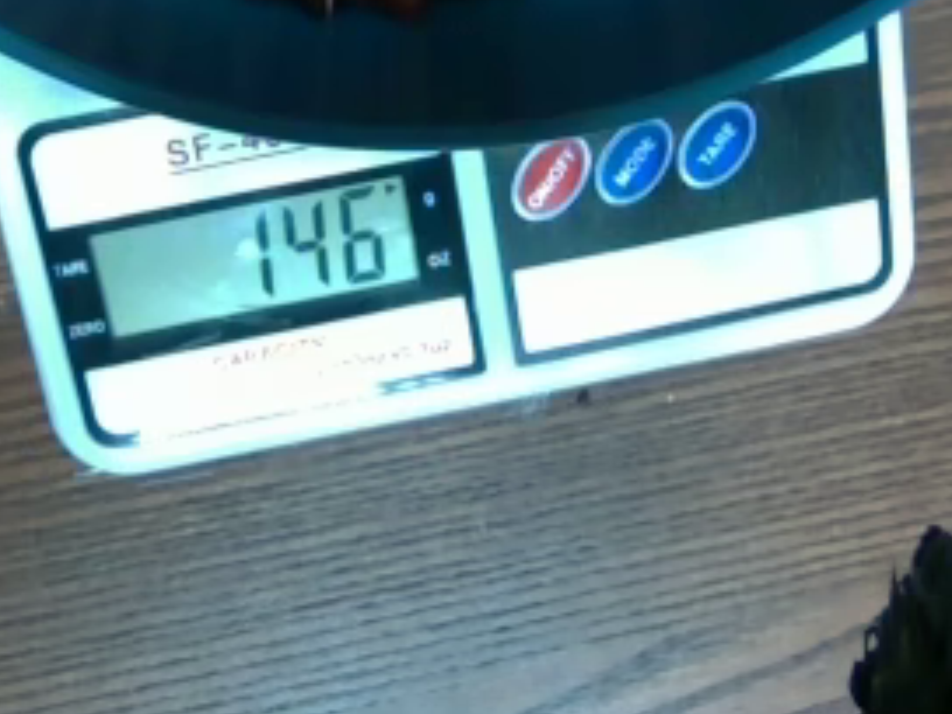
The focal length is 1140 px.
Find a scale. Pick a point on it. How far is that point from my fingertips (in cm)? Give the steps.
Where the fingertips would meet: at (349, 622), depth ≈ 9.5 cm
Scale: at (281, 292), depth ≈ 19.0 cm
Ahead = object depth − fingertip depth = 19.0 − 9.5 = 9.5 cm
Right of the fingertips ≈ -1.2 cm
Down from the fingertips ≈ -2.2 cm
Straight-line distance = √(ahead² + right² + down²) = √(9.5² + (-1.2)² + (-2.2)²) = 9.8 cm
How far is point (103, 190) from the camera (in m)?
0.184
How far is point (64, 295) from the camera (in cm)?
18.7
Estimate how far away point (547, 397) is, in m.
0.213
